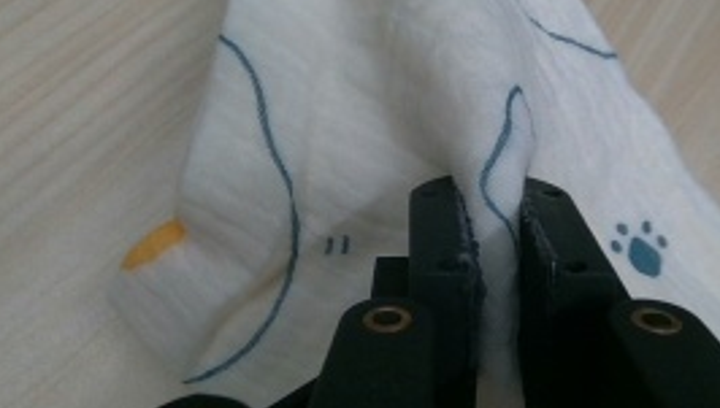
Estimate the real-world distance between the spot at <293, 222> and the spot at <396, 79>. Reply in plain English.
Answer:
Straight line: 3.4 centimeters.
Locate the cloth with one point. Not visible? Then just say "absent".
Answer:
<401, 68>
